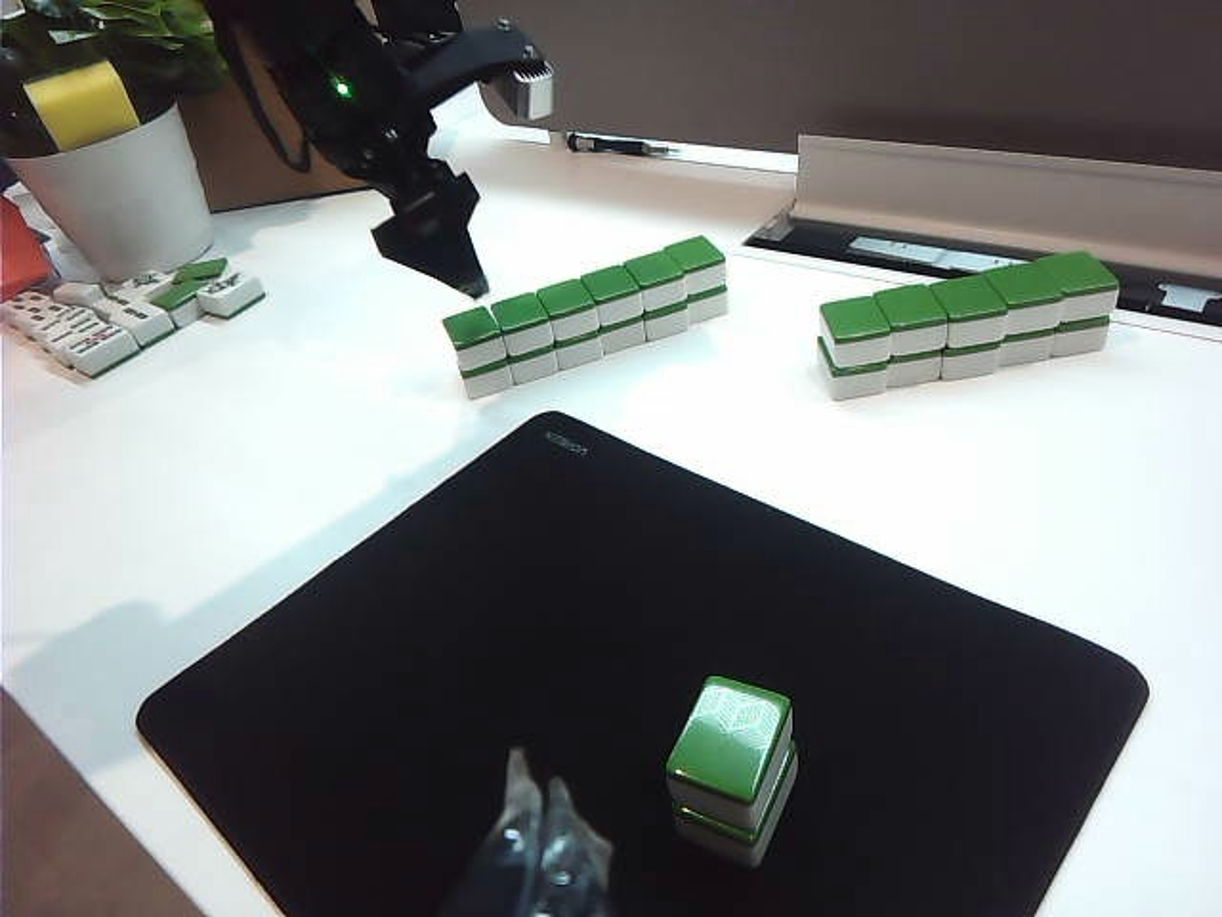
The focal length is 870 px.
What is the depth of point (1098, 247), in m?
0.621
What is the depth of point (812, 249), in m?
0.690
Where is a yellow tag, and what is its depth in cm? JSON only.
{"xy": [83, 106], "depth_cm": 71.5}
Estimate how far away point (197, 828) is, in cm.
37.0
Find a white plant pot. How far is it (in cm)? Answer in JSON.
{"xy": [125, 195], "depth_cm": 77.2}
